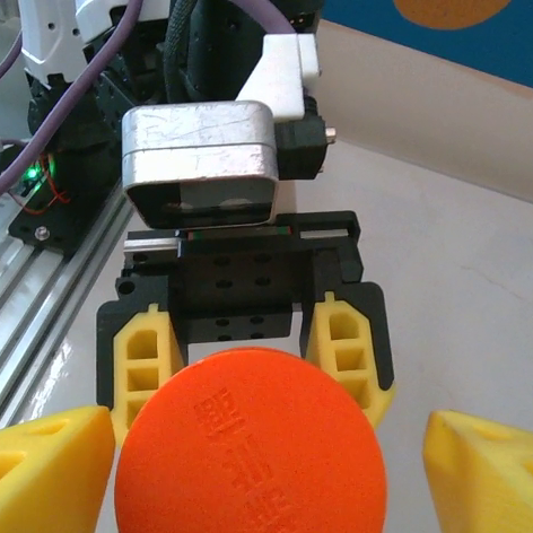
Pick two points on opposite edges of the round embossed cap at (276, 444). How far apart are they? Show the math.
Actual size ≈ 4.6 cm
Opposite edges: (123, 444), (378, 444)
Apparent size = 378 − 123 = 255 px
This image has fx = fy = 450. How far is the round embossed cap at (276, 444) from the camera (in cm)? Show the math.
Depth = focal length × actual size / apparent size = 450 × 4.6 / 255 = 8.1 cm
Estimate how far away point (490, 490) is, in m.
0.069
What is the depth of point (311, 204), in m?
0.571
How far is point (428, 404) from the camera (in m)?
0.434
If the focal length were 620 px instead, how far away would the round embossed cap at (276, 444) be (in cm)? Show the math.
Depth = focal length × actual size / apparent size = 620 × 4.6 / 255 = 11.2 cm
